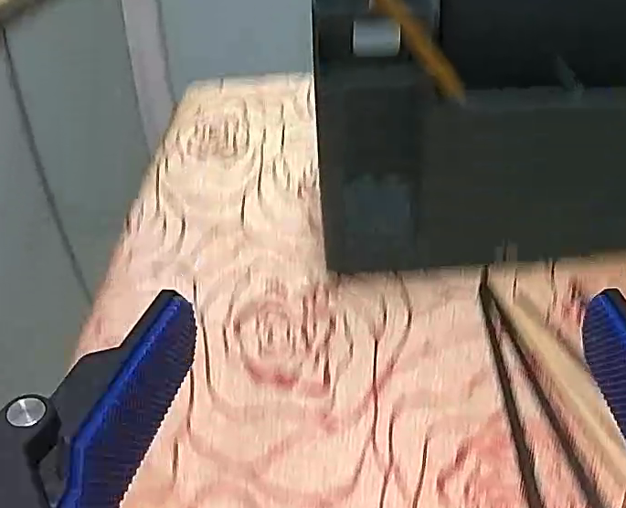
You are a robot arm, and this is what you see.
Input: between the spot at column 93, row 59 and the spot at column 404, row 364 which is further from camera
Output: The spot at column 93, row 59
Input: In this image, is the spot at column 611, row 55 over 20 cm away from the camera?
Output: Yes
Input: what depth is the spot at column 571, row 26 at
Output: Roughly 26.4 cm
Input: Which one is more distant from the lens: the spot at column 246, row 393 or the spot at column 29, row 124?
Output: The spot at column 29, row 124
Input: The spot at column 485, row 272 — depth?
Output: Roughly 32.3 cm
Input: Could you work out the distance between the spot at column 485, row 272 and the spot at column 404, row 364?
Output: Roughly 8.3 cm
